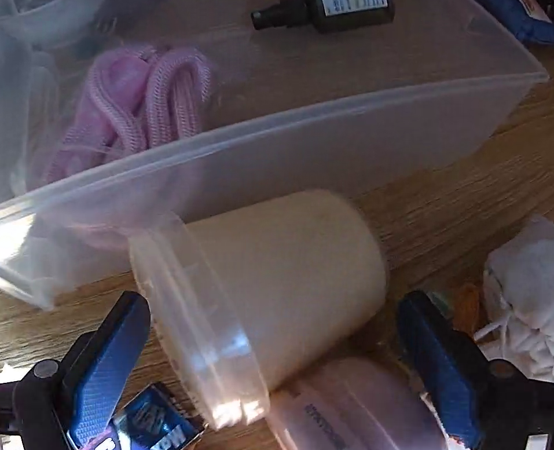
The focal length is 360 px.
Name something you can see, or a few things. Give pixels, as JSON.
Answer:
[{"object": "clear lid", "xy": [208, 328]}, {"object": "clear plastic bin", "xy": [331, 128]}]

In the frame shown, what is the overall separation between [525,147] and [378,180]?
0.14m

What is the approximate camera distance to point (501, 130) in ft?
0.67

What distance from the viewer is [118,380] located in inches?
3.31

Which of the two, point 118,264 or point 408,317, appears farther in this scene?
point 118,264

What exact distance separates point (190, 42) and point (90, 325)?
0.584ft

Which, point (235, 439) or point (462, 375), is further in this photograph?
point (235, 439)

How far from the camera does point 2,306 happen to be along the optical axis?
13.1 cm

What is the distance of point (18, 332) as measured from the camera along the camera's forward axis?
0.13 m

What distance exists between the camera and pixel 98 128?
0.14m

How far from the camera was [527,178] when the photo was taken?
189mm

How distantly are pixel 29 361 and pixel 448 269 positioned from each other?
200 millimetres

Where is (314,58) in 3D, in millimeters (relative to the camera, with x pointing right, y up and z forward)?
(24, 104, 205)

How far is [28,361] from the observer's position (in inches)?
4.85

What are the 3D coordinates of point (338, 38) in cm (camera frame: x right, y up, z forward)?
(4.2, 12.7, 21.7)

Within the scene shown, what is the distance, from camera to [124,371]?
88mm

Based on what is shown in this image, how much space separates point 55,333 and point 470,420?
157 millimetres

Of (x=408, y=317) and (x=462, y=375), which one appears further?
(x=408, y=317)
